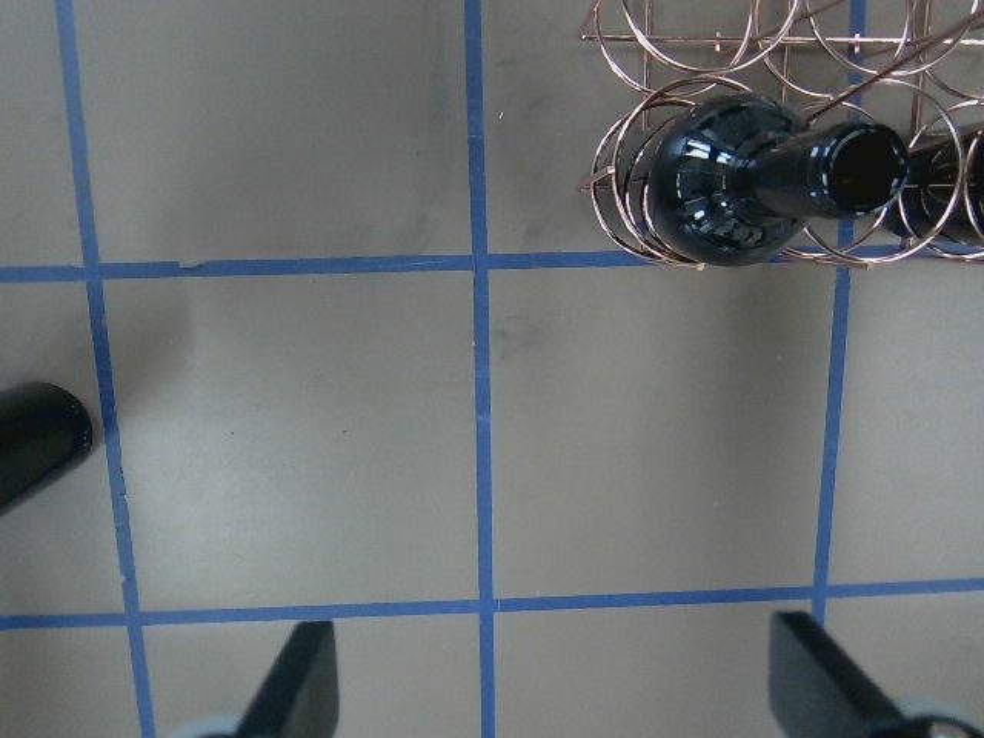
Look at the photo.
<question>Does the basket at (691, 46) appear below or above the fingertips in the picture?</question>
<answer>In the picture, the basket at (691, 46) is above the fingertips.</answer>
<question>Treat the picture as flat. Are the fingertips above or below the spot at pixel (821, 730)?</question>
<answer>In the picture, the fingertips are above the spot at pixel (821, 730).</answer>
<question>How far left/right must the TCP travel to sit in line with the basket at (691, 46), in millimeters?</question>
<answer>For the basket at (691, 46): 107 mm right.</answer>
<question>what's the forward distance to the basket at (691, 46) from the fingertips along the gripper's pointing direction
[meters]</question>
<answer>Still 0.295 m.</answer>
